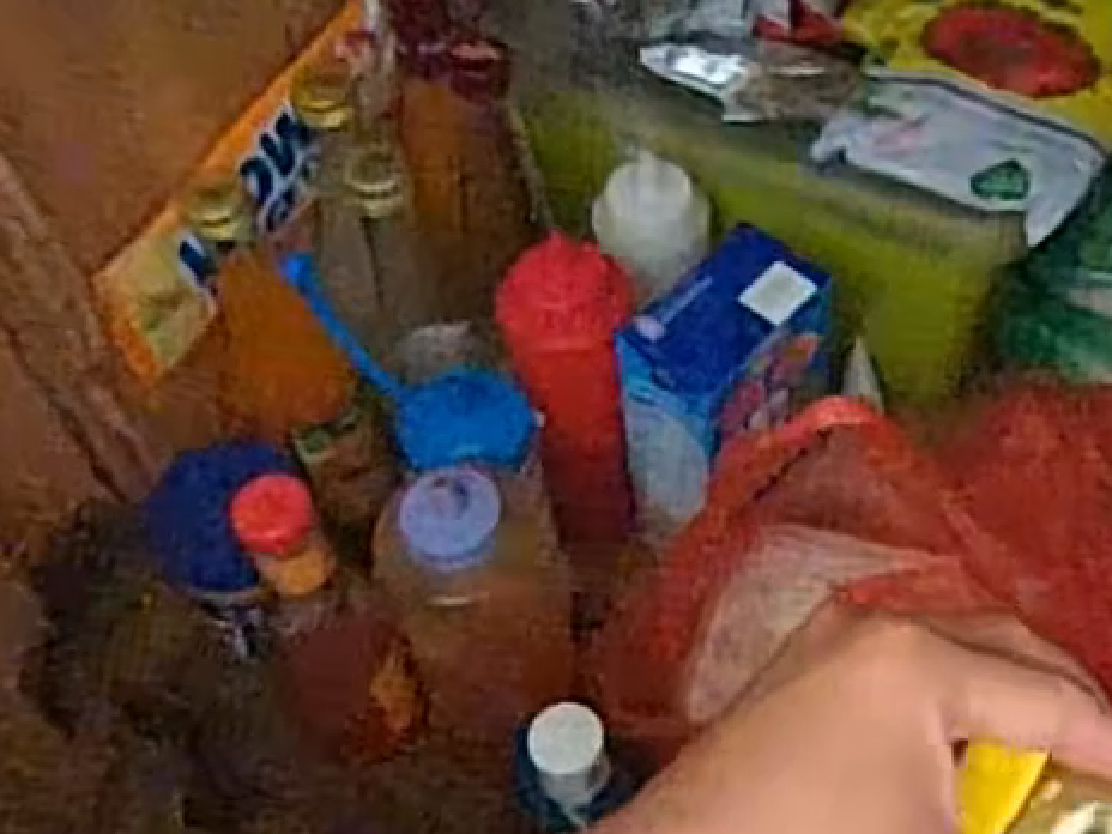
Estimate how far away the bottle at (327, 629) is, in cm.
69.4
